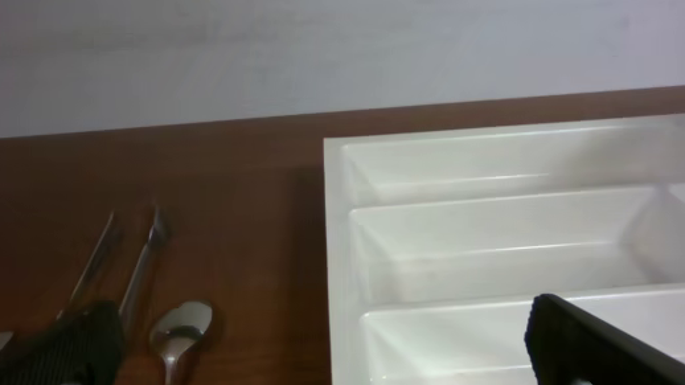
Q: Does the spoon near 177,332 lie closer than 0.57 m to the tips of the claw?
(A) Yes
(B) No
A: (A)
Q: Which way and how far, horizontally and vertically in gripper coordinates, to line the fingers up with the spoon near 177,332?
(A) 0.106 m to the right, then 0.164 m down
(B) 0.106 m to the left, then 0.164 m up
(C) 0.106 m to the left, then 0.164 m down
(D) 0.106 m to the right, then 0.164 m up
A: (C)
